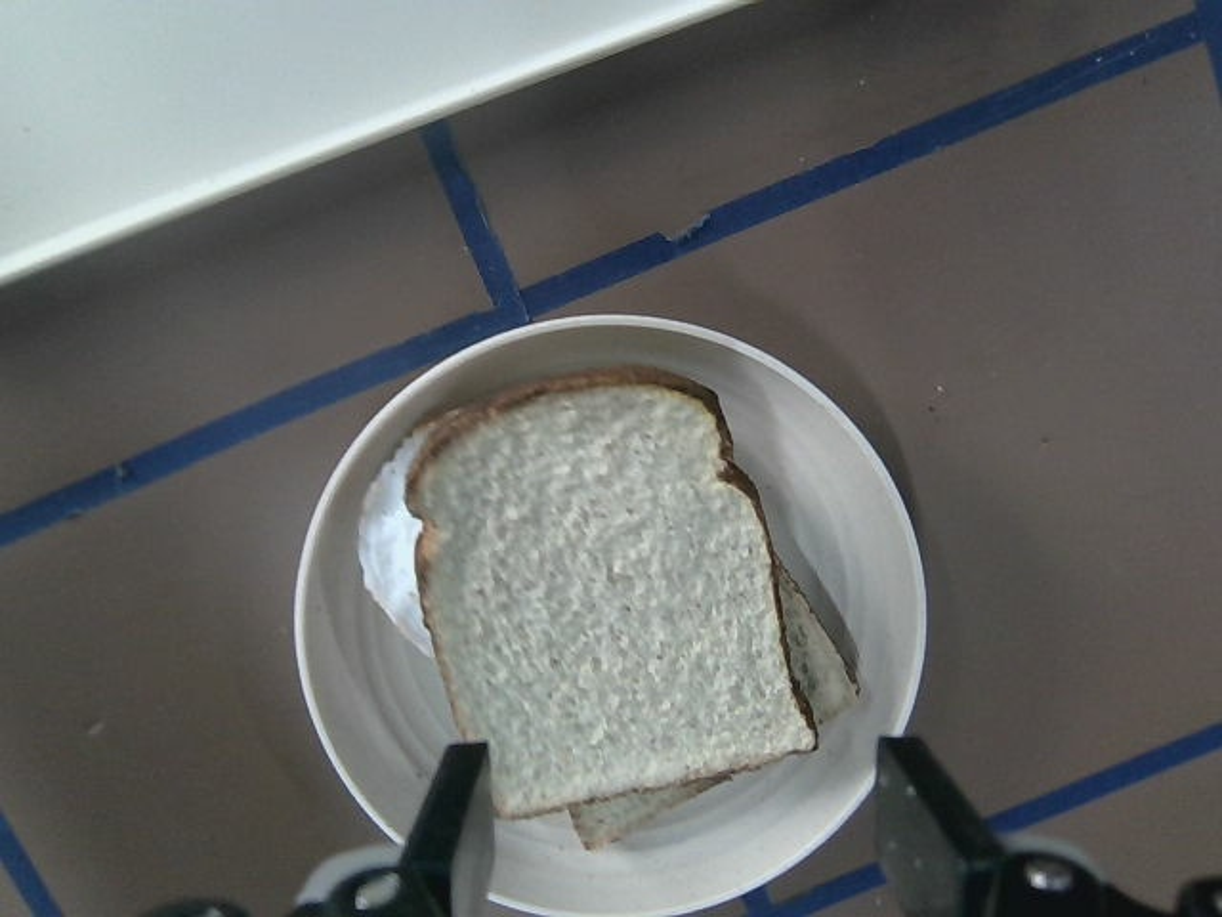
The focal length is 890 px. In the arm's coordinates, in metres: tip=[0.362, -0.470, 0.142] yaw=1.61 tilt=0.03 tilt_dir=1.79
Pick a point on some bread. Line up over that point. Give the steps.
Bread: at (596, 574)
Going straight down, the gripper lands at: (645, 624)
Gap right in the image: about -0.014 m
Gap up in the image: about 0.016 m
Image right, in the arm's axes = (cos(yaw), sin(yaw)) = (cos(1.61), sin(1.61)) = (-0.039, 0.999)
Image up, in the arm's axes = (-sin(yaw), cos(yaw)) = (-0.999, -0.039)
Move = gap right * image right + gap up * image up = -0.014 * (-0.039, 0.999) + 0.016 * (-0.999, -0.039) = (-0.015, -0.015) m
New position = tip + move = (0.362, -0.470) + (-0.015, -0.015) = (0.347, -0.485) m
Distance to move = sqrt((-0.015)^2 + (-0.015)^2) = 0.021 m
Lined up already (within 0.02 m)? 0.021 >= 0.02, so no
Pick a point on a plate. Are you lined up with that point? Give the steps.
Plate: at (837, 520)
Going straight down, the gripper lands at: (645, 624)
Gap right in the image: about 0.064 m
Gap up in the image: about 0.024 m
Image right, in the arm's axes = (cos(yaw), sin(yaw)) = (cos(1.61), sin(1.61)) = (-0.039, 0.999)
Image up, in the arm's axes = (-sin(yaw), cos(yaw)) = (-0.999, -0.039)
Move = gap right * image right + gap up * image up = 0.064 * (-0.039, 0.999) + 0.024 * (-0.999, -0.039) = (-0.026, 0.063) m
New position = tip + move = (0.362, -0.470) + (-0.026, 0.063) = (0.336, -0.407) m
Distance to move = sqrt((-0.026)^2 + 0.063^2) = 0.068 m
Lined up (within 0.02 m)? 0.068 >= 0.02, so no
